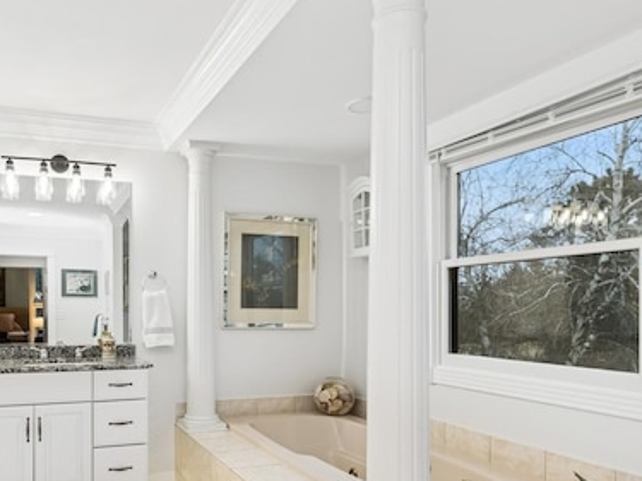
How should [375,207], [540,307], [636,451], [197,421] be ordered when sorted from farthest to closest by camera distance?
1. [197,421]
2. [540,307]
3. [636,451]
4. [375,207]

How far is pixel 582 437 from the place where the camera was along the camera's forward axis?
2.48 m

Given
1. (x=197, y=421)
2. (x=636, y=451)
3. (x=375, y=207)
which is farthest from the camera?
(x=197, y=421)

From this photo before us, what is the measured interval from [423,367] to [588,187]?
4.72ft

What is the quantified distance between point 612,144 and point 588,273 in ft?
1.73

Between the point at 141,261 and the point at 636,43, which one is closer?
the point at 636,43

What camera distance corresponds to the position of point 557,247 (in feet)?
9.17

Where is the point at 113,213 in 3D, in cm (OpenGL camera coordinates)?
(-134, 18, -370)

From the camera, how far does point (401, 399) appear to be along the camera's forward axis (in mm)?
1660

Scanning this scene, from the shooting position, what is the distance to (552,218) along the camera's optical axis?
2.88 metres

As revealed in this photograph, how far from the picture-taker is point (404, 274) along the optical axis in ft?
5.55

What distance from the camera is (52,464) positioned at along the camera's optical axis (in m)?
2.90

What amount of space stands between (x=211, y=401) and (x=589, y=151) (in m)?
2.41

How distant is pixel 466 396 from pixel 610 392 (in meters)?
0.78

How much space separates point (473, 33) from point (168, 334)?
2.36 metres

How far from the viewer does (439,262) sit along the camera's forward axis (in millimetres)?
3374

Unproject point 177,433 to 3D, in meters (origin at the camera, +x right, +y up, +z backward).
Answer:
(-0.91, -1.23, -3.58)

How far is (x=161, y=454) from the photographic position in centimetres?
359

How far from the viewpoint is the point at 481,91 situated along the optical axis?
2948mm

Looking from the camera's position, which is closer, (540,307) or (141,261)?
(540,307)

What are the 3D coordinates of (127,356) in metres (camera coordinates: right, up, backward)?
(-1.22, -0.73, -3.57)

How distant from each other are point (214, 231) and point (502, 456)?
214 centimetres

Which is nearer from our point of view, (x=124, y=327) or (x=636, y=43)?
(x=636, y=43)
